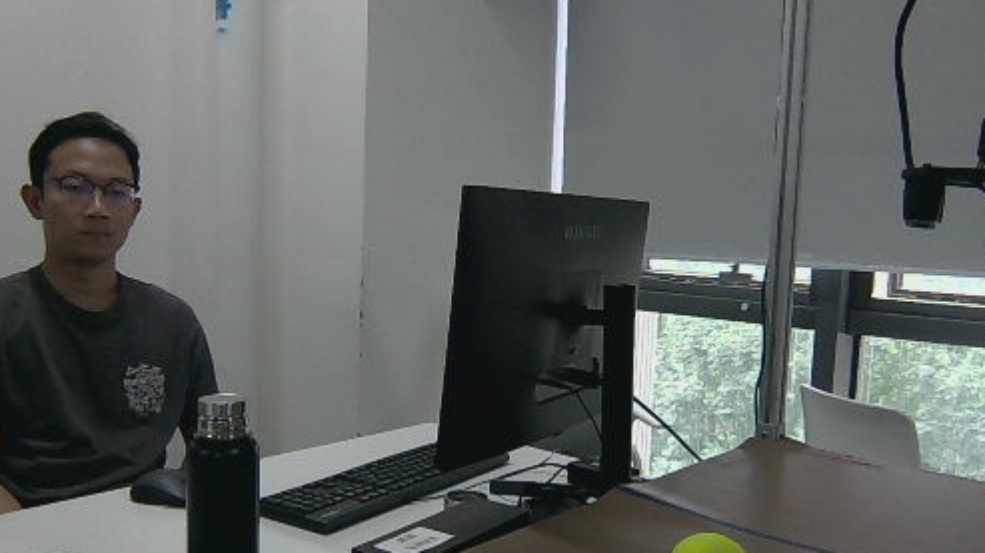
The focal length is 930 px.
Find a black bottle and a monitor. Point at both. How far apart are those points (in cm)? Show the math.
Black bottle: at (220, 450), depth ≈ 90.9 cm
Monitor: at (540, 256), depth ≈ 112.9 cm
Gap in the image plane ≈ 38.2 cm
Depth gap = 112.9 − 90.9 = 22.0 cm
Total distance = √(gap in the image plane² + depth gap²) = √(38.2² + 22.0²) = 44.1 cm
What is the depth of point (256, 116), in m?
2.66
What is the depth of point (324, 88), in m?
2.48
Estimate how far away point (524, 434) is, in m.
1.16
